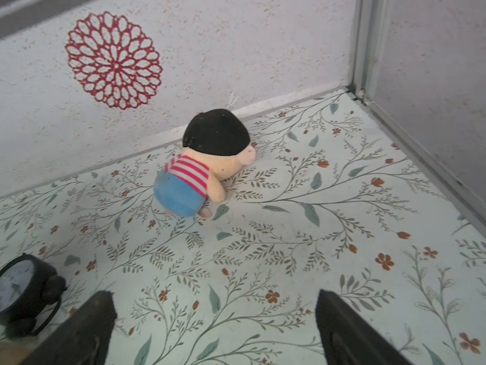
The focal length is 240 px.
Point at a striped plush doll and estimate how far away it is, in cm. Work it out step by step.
Position in the image: (216, 150)
Edges: (169, 211), (238, 119)
Apparent size = sqrt((238 - 169)^2 + (211 - 119)^2) = 115 px
True size: about 16.4 cm
Distance from the camera = focal length * true size / apparent size = 240 * 16.4 / 115 = 34.2 cm
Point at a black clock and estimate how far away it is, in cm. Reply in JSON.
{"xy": [28, 286], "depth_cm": 33.6}
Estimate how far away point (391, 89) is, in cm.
43.3
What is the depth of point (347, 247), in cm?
27.9
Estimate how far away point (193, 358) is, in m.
0.252
